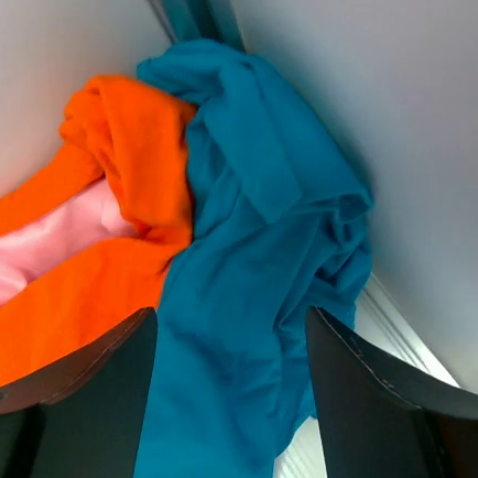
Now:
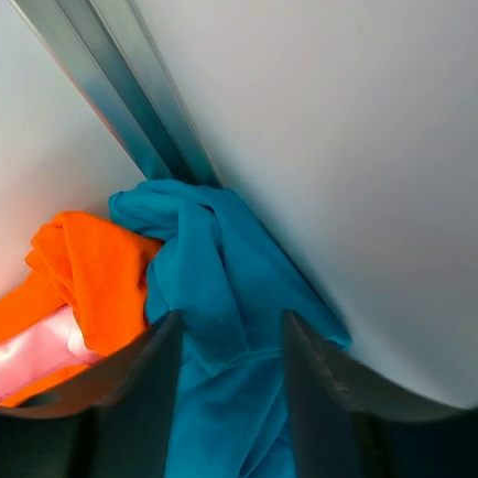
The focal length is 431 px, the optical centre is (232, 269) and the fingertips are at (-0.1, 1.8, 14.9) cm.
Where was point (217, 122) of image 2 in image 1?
out of view
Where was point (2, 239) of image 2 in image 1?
[32, 113]
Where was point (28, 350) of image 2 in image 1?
[62, 227]
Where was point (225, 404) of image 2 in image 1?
[262, 259]
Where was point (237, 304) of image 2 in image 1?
[287, 156]
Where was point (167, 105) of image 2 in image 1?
out of view
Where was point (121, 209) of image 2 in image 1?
[156, 73]
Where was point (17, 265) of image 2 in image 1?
[47, 140]
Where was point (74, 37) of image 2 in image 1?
out of view
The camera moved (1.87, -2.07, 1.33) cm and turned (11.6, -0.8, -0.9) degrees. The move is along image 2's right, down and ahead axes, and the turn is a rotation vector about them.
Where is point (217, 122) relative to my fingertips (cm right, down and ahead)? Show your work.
Match in image 1: out of view, so can't triangulate
Estimated depth ≈ 15.6 cm
Right of the camera = (x − centre x) × depth ÷ focal length = (217 − 232) × 15.6 ÷ 431 = -0.5 cm
Down from the camera = (y − centre y) × depth ÷ focal length = (122 − 269) × 15.6 ÷ 431 = -5.3 cm
From the fingertips = (right, down, depth) − fingertips = (-0.5, -5.3, 15.6) − (-0.1, 1.8, 14.9) = (-0.4, -7.1, 0.7) cm
Between the fingers? no
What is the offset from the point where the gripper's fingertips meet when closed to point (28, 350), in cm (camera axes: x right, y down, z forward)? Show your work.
Match in image 1: (62, 227)
Lens distortion: small
With the camera's turn undone = (62, 227) rotated by (-11.6, 0.8, 0.9) degrees = (69, 312)
Shift in x = 69 − 28 = 41 px
Pixels from centre = 69 − 232 = -163 px
Depth = (focal length × move right − pixels from centre × move ahead) ÷ shift = (431 × 1.87 − (-163) × 1.33) ÷ 41 = (805.97 − (-216.79)) ÷ 41 = 1022.76 ÷ 41 = 24.9 cm
Right of the camera ≈ -11.9 cm
Down from the camera ≈ 4.8 cm
From the fingertips = (right, down, depth) − fingertips = (-11.9, 4.8, 24.9) − (-0.1, 1.8, 14.9) = (-11.8, 3.0, 10.0) cm
Between the fingers? no
